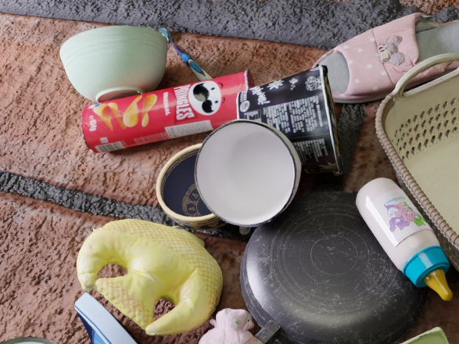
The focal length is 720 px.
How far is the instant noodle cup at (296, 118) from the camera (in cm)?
86.6
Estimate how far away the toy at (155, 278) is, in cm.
81.6
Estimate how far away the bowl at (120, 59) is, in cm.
99.6
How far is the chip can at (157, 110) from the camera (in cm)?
96.6
